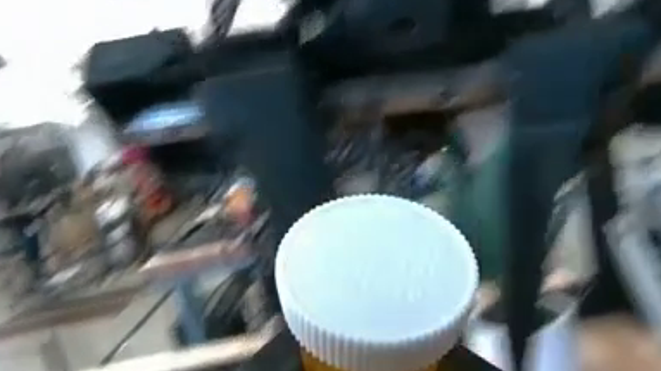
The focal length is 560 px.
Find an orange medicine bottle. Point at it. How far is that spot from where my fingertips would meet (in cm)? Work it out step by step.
Where the fingertips would meet: pixel (371, 356), depth ≈ 11.0 cm
Orange medicine bottle: pixel (375, 264), depth ≈ 7.8 cm
Forward = object depth − fingertip depth = 7.8 − 11.0 = -3.2 cm
Right of the fingertips ≈ -0.2 cm
Down from the fingertips ≈ -1.8 cm
Straight-line distance = √(forward² + right² + down²) = √((-3.2)² + (-0.2)² + (-1.8)²) = 3.7 cm
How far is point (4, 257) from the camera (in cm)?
492.6
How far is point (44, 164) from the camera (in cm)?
489.6
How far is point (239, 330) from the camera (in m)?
2.330
